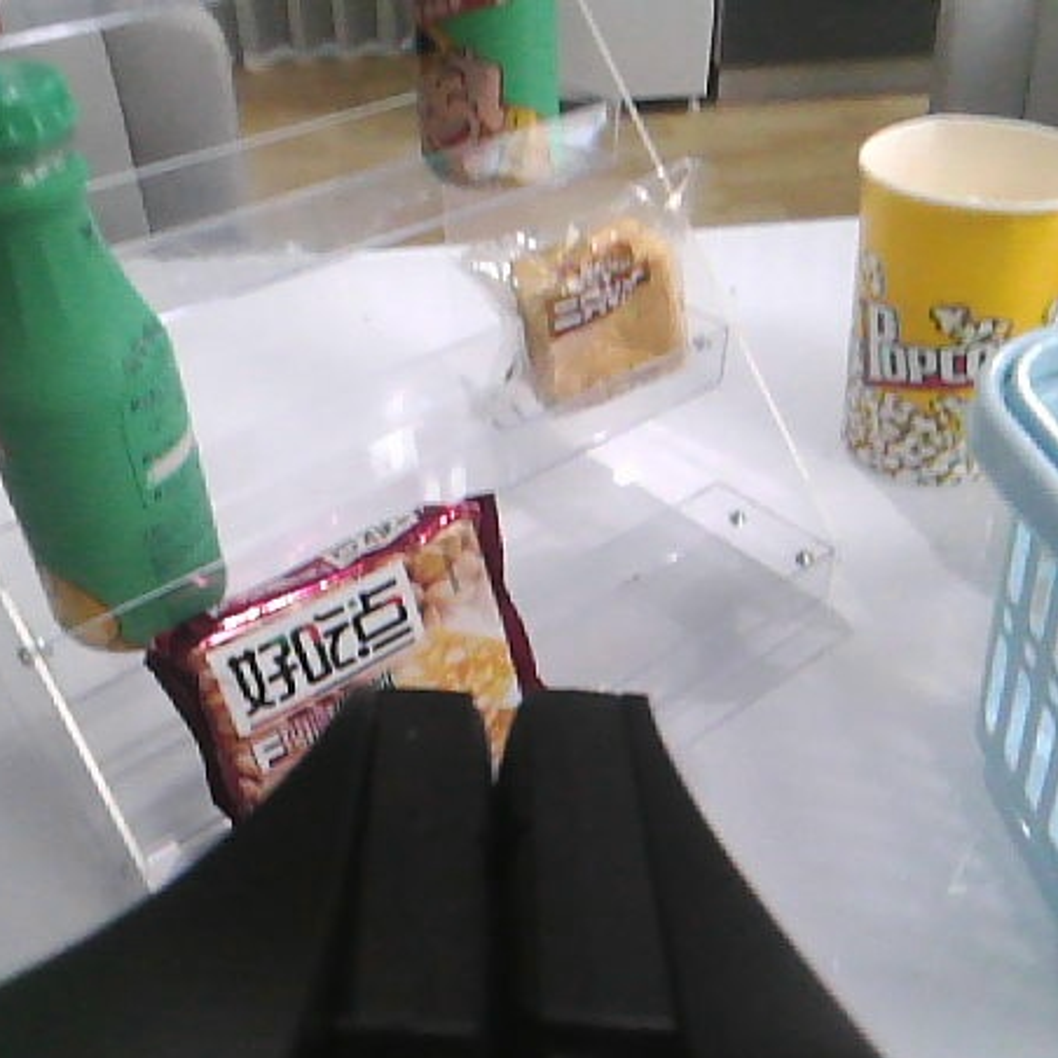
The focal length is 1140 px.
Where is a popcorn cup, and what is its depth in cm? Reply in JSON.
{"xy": [979, 204], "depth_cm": 53.2}
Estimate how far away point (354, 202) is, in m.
0.475
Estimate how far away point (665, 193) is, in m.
0.514
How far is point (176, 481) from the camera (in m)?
0.400
